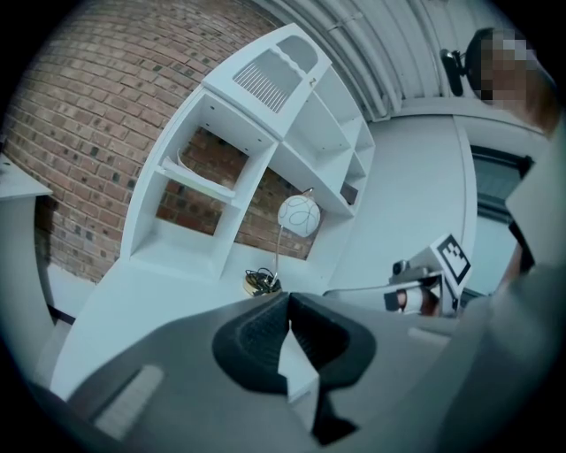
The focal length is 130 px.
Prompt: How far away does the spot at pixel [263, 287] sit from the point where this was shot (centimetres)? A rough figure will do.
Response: about 41 centimetres

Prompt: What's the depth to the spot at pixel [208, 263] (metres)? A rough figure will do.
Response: about 0.45 metres

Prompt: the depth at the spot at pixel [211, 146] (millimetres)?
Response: about 529 millimetres

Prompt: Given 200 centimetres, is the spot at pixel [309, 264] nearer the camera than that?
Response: yes

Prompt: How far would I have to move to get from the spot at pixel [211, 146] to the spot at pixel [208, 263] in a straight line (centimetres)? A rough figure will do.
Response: about 53 centimetres

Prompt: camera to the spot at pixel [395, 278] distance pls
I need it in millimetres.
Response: about 143 millimetres

